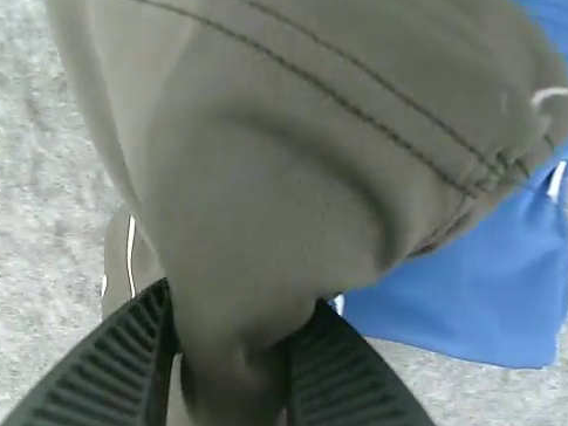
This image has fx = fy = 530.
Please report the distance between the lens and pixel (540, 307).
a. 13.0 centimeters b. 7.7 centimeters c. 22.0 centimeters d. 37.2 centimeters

c.

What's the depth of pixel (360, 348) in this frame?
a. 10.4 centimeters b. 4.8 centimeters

a.

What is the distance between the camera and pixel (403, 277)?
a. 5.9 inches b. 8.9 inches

b.

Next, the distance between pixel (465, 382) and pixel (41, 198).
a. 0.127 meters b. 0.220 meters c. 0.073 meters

b.

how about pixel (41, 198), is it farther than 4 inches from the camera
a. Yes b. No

a.

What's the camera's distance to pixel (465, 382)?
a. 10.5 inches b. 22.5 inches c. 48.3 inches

a.

